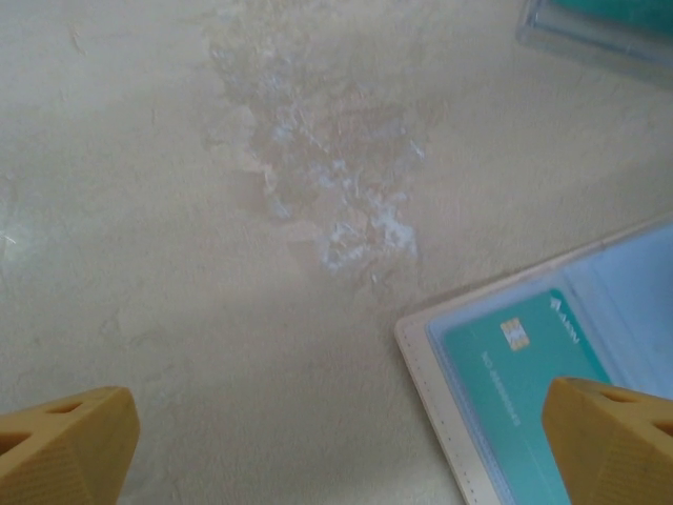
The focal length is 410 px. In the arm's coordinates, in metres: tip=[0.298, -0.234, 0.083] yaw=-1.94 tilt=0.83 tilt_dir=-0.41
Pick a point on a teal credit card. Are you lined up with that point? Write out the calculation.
Teal credit card: pixel (515, 368)
Spot straight below the gripper: (327, 403)
Offset right in the picture ≈ 0.070 m
Offset up in the picture ≈ 0.012 m
Picture right, in the arm's axes = (cos(yaw), sin(yaw)) = (cos(-1.94), sin(-1.94)) = (-0.361, -0.933)
Picture up, in the arm's axes = (-sin(yaw), cos(yaw)) = (0.933, -0.361)
Move = offset right × picture right + offset up × picture up = 0.070 × (-0.361, -0.933) + 0.012 × (0.933, -0.361) = (-0.014, -0.070) m
Target = tip + move = (0.298, -0.234) + (-0.014, -0.070) = (0.284, -0.304) m
Distance to move = √((-0.014)² + (-0.070)²) = 0.071 m
Lined up (within 0.02 m)? 0.071 ≥ 0.02, so no
